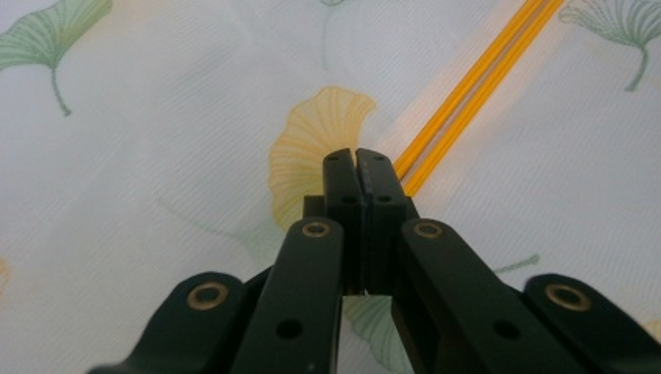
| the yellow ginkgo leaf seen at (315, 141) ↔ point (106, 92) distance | 76 millimeters |
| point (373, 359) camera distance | 98 millimeters |
